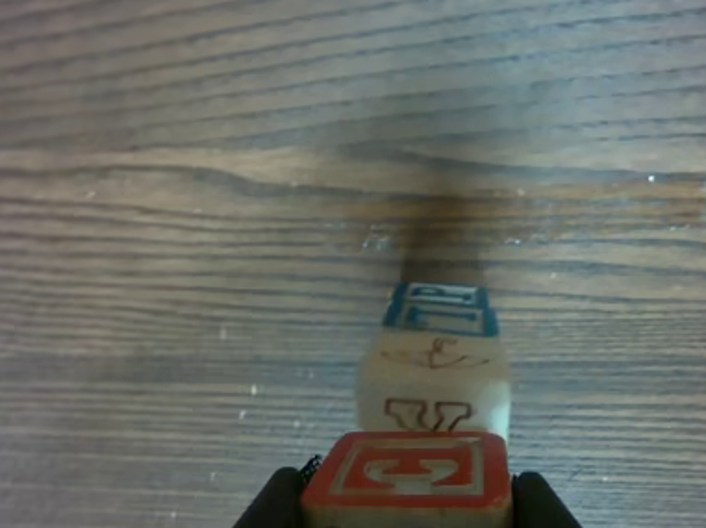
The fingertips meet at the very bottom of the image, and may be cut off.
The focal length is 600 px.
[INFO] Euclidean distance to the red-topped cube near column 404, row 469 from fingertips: 10 mm.
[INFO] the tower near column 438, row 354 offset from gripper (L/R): 2 mm right.
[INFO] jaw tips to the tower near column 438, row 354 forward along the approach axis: 41 mm.
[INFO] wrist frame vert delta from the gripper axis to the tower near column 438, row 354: 3 mm up.
